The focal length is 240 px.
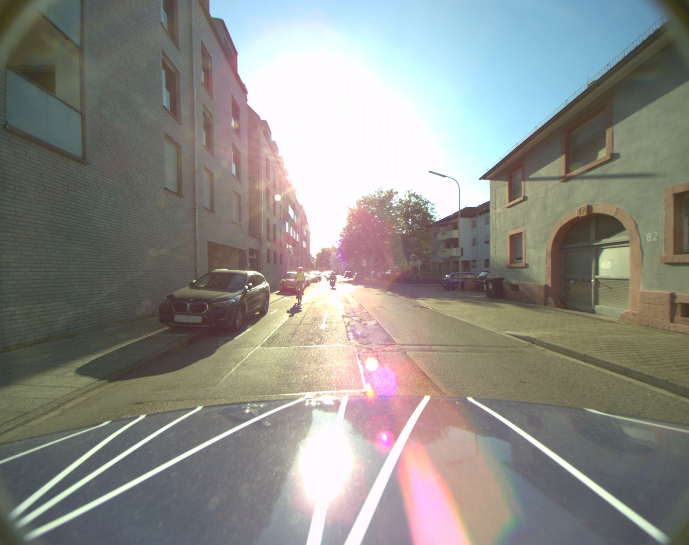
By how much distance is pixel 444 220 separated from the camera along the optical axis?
40.4 metres

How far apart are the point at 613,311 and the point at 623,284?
845mm

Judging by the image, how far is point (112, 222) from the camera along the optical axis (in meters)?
6.62

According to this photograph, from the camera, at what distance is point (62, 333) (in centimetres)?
534

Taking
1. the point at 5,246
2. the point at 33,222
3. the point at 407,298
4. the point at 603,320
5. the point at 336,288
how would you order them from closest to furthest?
the point at 5,246 < the point at 33,222 < the point at 603,320 < the point at 407,298 < the point at 336,288

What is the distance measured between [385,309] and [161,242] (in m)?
8.80

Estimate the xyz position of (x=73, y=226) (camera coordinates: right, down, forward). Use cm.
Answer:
(-630, -111, 560)

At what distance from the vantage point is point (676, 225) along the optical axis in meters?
5.40

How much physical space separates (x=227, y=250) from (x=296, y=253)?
2350cm

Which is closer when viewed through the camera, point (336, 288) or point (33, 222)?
point (33, 222)

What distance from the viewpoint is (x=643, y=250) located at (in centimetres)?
602

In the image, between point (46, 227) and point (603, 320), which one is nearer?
point (46, 227)

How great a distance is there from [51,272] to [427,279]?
26733mm

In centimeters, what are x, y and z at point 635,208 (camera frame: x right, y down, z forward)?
(744, -171, 622)

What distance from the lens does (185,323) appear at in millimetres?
5477

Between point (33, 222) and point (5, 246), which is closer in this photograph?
point (5, 246)

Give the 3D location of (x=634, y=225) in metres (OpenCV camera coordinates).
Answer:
(7.44, -1.27, 6.23)

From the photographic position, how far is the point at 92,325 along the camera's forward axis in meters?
6.00

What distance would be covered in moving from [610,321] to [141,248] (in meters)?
14.4

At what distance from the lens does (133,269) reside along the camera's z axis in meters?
7.24

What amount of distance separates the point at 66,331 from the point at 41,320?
0.57 metres

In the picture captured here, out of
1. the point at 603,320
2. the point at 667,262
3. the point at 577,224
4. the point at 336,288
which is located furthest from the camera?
the point at 336,288

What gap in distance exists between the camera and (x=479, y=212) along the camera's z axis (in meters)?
34.8
